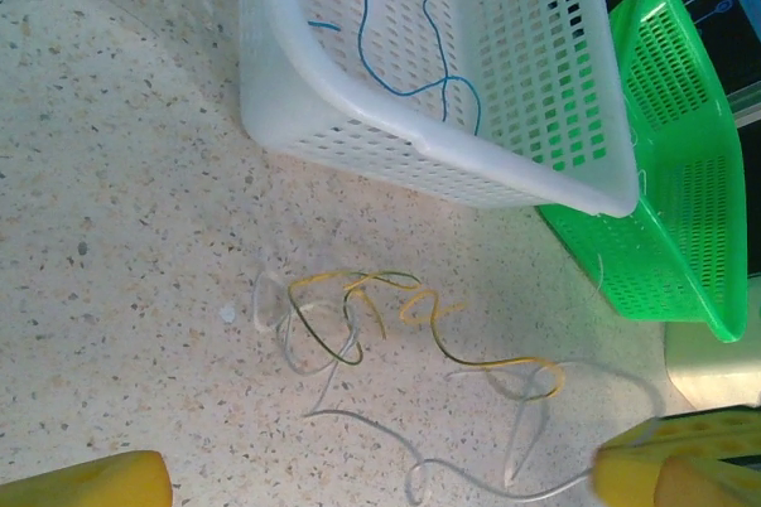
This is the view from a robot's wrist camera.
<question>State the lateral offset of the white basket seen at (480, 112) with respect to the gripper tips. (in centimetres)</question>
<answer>right: 5.1</answer>
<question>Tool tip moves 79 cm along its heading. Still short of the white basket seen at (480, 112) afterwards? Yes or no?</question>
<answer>no</answer>
